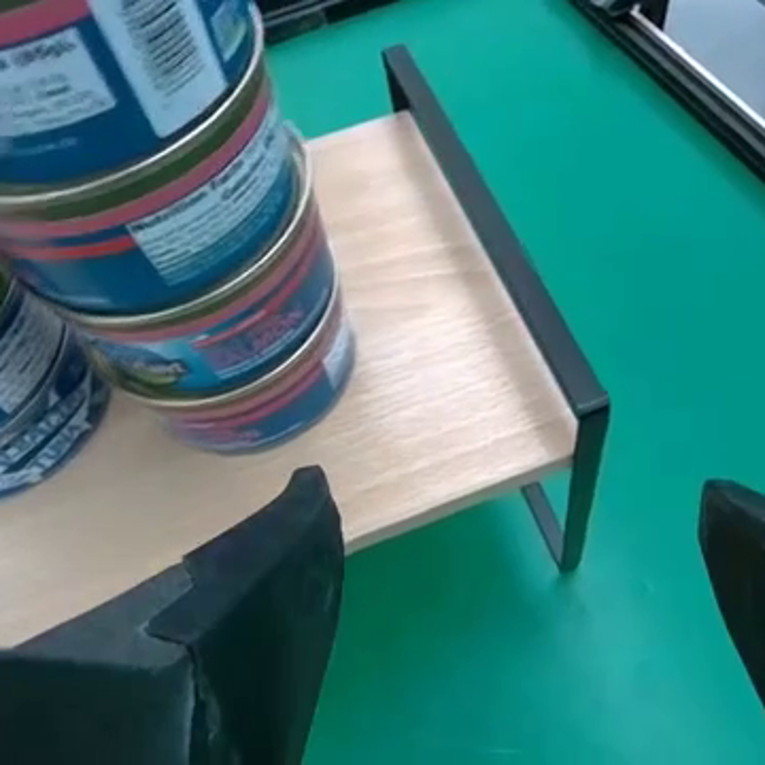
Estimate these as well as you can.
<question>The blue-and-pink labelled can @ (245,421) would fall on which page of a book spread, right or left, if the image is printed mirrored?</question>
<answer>right</answer>
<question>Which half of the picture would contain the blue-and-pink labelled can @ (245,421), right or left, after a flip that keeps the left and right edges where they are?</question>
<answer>left</answer>
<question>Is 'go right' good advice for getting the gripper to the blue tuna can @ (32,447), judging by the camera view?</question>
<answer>no</answer>
